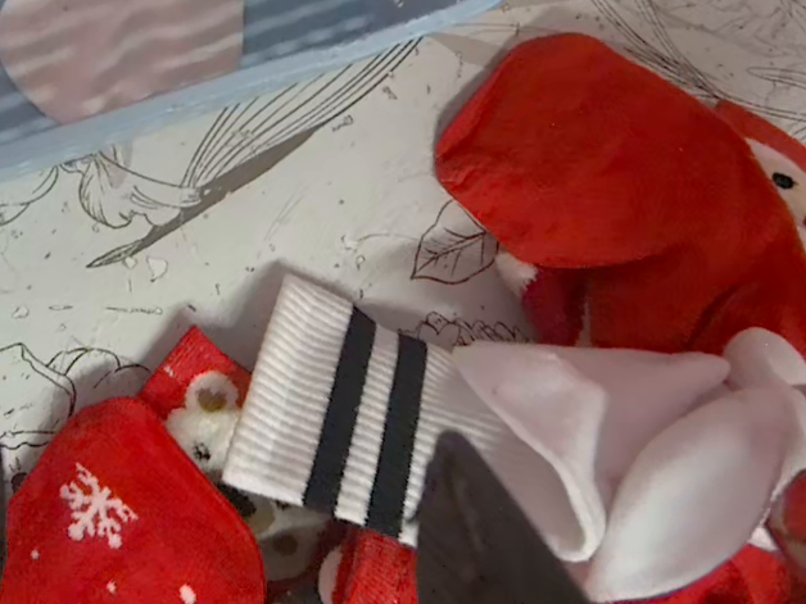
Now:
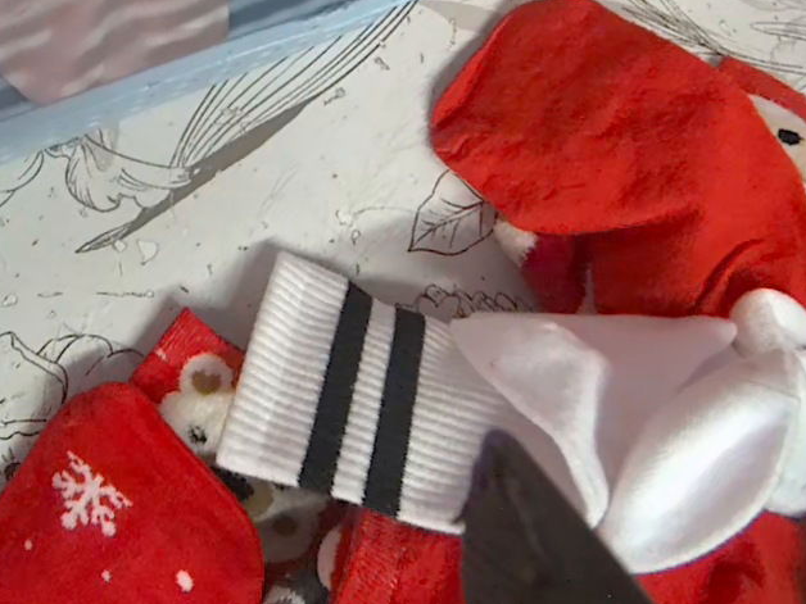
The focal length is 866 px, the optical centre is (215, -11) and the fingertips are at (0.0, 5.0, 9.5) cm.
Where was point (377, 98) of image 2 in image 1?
[385, 126]
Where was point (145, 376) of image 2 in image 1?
[152, 392]
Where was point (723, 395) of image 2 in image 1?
[713, 429]
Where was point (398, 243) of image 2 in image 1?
[402, 269]
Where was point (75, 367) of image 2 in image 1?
[83, 380]
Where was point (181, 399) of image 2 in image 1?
[187, 416]
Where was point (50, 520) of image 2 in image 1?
[57, 530]
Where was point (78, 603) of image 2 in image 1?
out of view
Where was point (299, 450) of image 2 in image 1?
[304, 470]
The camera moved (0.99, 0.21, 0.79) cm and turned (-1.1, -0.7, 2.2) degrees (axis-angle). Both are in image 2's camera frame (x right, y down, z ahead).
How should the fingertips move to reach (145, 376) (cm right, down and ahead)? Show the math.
In image 1: (152, 392)
Lens distortion: small
With the camera's turn undone = (152, 392) rotated by (1.1, 0.7, -2.2) degrees = (178, 374)
Shift in x = 178 - 145 = 33 px
Pixels from centre = 178 - 215 = -37 px
Depth = (focal length · move right - pixels from centre · move ahead) / shift = (866 · 0.99 - (-37) · 0.79) / 33 = (857.34 - (-29.23)) / 33 = 886.57 / 33 = 26.9 cm
Right of the camera ≈ -2.1 cm
Down from the camera ≈ 11.2 cm
From the fingertips = (right, down, depth) - fingertips = (-2.1, 11.2, 26.9) - (0.0, 5.0, 9.5) = (-2.1, 6.2, 17.4) cm
If I closed now, would that point be between the fingertips? no
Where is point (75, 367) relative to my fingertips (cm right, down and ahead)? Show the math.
In image 1: (83, 380)
Lens distortion: small
With the camera's turn undone = (83, 380) rotated by (1.1, 0.7, -2.2) degrees = (109, 364)
Shift in x = 109 - 75 = 34 px
Pixels from centre = 109 - 215 = -106 px
Depth = (focal length · move right - pixels from centre · move ahead) / shift = (866 · 0.99 - (-106) · 0.79) / 34 = (857.34 - (-83.74)) / 34 = 941.08 / 34 = 27.7 cm
Right of the camera ≈ -4.5 cm
Down from the camera ≈ 11.4 cm
From the fingertips = (right, down, depth) - fingertips = (-4.5, 11.4, 27.7) - (0.0, 5.0, 9.5) = (-4.5, 6.4, 18.2) cm
If I closed now, would that point be between the fingertips? no
